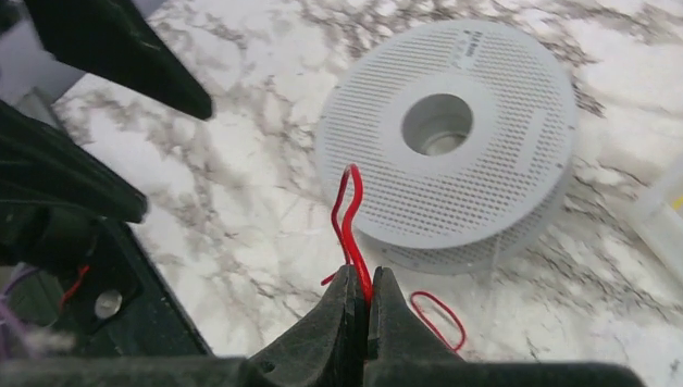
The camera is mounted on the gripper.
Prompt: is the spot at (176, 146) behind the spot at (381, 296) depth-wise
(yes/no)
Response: yes

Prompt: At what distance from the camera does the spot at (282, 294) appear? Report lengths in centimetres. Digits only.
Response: 41.7

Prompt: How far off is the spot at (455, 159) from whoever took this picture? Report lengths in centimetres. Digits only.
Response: 33.5

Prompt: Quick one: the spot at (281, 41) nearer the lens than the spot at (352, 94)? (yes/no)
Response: no

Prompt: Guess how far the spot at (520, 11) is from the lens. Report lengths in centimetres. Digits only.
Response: 45.0

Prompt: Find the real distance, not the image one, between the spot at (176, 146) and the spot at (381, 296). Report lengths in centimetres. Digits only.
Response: 47.9

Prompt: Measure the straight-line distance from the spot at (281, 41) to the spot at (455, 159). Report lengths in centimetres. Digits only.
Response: 30.3

